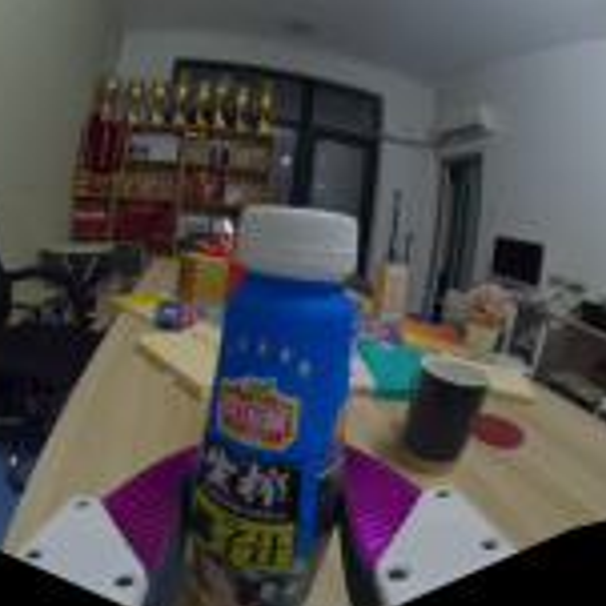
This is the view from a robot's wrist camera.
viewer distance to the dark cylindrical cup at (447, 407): 11.7 inches.
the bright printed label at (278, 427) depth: 3.5 inches.
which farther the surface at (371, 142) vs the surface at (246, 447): The surface at (371, 142).
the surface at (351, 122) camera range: 142.8 inches.
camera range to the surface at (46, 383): 33.0 inches.
